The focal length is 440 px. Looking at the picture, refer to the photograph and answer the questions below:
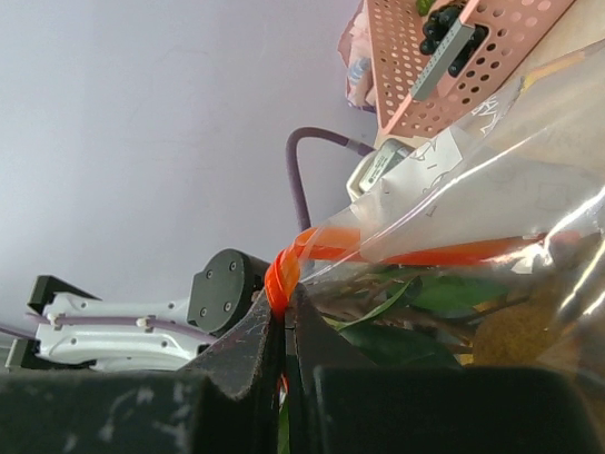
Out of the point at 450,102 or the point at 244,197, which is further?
the point at 244,197

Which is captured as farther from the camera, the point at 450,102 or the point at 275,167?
the point at 275,167

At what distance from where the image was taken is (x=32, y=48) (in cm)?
58.8

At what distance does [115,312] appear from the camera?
0.410 meters

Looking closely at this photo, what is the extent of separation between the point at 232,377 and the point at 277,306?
47 mm

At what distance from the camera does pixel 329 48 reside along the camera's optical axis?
2.325 ft

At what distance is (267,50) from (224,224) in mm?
298

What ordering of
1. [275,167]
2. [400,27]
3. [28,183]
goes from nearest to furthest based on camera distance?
1. [400,27]
2. [28,183]
3. [275,167]

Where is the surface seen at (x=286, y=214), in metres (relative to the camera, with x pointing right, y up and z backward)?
(-0.029, 0.023, -0.787)

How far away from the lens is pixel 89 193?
2.210 feet

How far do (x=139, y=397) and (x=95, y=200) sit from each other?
72.2 cm

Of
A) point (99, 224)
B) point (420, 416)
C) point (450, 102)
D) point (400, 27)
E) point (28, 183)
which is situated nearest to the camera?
point (420, 416)

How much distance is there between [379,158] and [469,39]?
0.159m

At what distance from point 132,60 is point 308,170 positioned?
0.328 m

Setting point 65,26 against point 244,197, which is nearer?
point 65,26

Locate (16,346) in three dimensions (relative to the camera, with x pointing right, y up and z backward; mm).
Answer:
(-277, -116, -413)

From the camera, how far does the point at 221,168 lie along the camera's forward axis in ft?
2.428

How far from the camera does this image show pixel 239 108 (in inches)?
28.15

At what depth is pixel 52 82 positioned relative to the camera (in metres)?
0.613

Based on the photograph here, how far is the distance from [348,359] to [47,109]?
68.6 cm

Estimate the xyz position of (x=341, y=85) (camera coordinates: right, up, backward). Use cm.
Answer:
(6.6, 23.7, -73.0)

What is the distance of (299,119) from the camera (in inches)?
29.01

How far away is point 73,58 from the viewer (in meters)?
0.615
